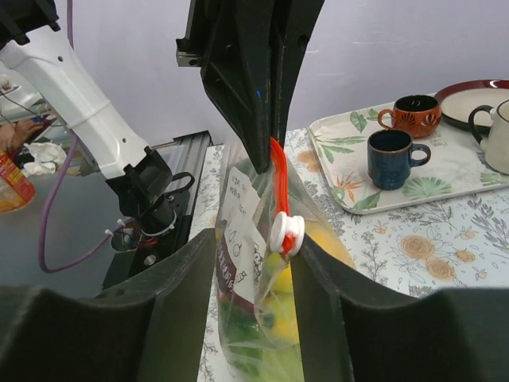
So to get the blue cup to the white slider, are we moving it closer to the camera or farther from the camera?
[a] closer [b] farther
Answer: a
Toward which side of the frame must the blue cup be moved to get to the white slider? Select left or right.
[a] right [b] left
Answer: b
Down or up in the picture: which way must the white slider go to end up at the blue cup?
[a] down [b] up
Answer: b
